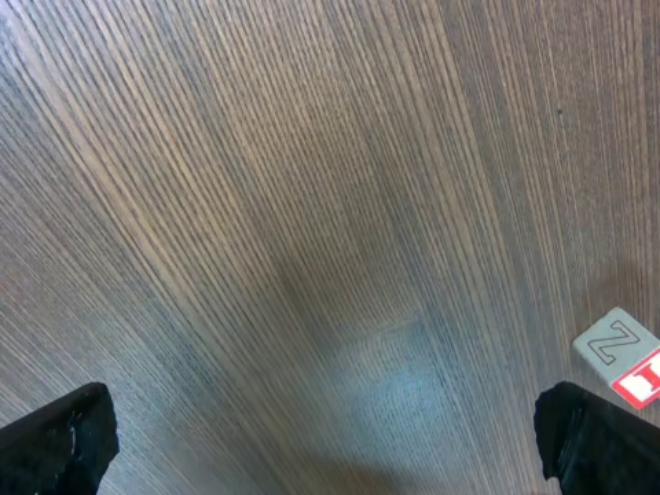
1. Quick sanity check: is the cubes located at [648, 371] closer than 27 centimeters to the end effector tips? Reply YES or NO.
YES
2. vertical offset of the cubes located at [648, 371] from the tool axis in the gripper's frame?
down by 6.8 centimeters
